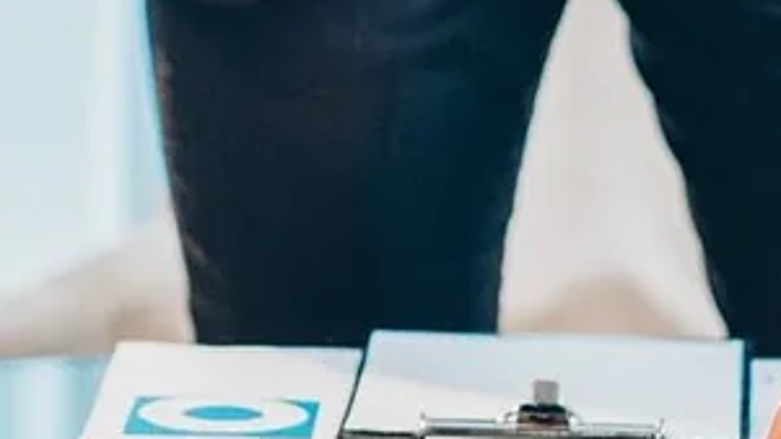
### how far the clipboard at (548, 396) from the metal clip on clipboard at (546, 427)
Best guess: 0.03 meters.

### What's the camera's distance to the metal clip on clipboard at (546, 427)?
Approximately 2.03 meters.

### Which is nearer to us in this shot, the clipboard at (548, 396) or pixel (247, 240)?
I'd say the clipboard at (548, 396).

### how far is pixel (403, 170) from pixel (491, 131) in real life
0.07 meters

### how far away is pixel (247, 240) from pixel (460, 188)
It's about 0.12 meters.

